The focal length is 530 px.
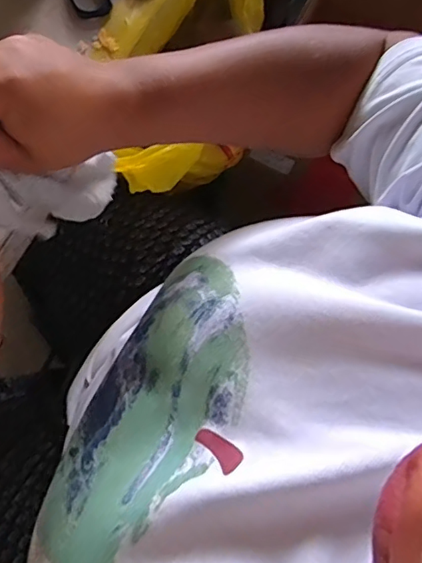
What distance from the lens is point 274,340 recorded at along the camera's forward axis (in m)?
0.252

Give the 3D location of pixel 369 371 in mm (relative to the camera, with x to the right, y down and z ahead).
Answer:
(61, 32, 227)

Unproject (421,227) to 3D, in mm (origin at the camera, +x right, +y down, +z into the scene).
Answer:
(90, -25, 235)

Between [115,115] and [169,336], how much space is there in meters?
0.124

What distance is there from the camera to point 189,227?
554 millimetres

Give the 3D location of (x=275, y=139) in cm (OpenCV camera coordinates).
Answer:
(4.4, -9.7, 35.1)

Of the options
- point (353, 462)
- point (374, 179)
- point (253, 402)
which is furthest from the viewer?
point (374, 179)

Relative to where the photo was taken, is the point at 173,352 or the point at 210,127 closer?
the point at 173,352

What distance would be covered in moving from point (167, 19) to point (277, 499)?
1.367 feet

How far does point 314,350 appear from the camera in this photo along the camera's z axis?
0.240m

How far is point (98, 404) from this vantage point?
0.316m

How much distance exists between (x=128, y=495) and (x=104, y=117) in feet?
0.598

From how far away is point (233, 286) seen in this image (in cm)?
28.0

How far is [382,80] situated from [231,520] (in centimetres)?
24.8

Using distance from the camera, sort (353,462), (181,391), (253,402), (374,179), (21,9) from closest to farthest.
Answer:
(353,462)
(253,402)
(181,391)
(374,179)
(21,9)

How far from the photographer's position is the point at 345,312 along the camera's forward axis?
0.233 metres

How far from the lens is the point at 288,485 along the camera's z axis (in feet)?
0.714

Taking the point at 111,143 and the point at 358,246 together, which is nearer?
the point at 358,246

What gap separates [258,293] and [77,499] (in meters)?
0.128

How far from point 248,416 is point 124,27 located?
1.194 ft

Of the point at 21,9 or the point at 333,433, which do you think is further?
the point at 21,9

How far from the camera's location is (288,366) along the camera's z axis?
0.246m

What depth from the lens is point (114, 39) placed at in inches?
17.48
